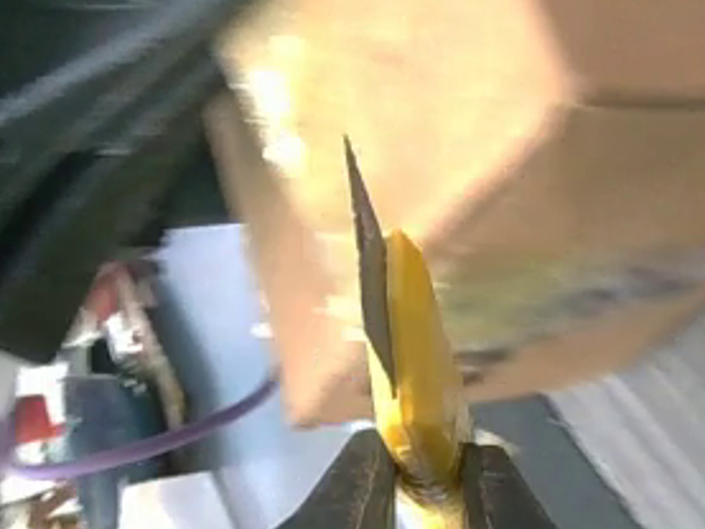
**Question:** Figure out the depth difference between the spot at (230, 77) and the closer spot at (370, 19)
(in cm) Tell me briefly.
**Answer:** Approximately 4.1cm.

**Question:** Compare the depth of the spot at (184, 125) and the spot at (637, 469); which is closer to the camera? Tell me briefly.
**Answer:** The spot at (184, 125) is nearer the lens.

**Question:** quick q: the spot at (477, 413) under 50cm from the cam? Write 1 for yes and 0 for no.
**Answer:** 1

**Question:** does the spot at (95, 138) exceed 9cm in distance from the camera
Write 1 for yes and 0 for no.
**Answer:** 1

**Question:** How far is the spot at (118, 237) from me, looking through this camera? (in cm) Tell me briefly.
**Answer:** Maybe 23.5cm.

**Question:** What's the length of the vector from the spot at (230, 77) to the spot at (637, 469)? (in cm) Tell me briefly.
**Answer:** Approximately 15.6cm.

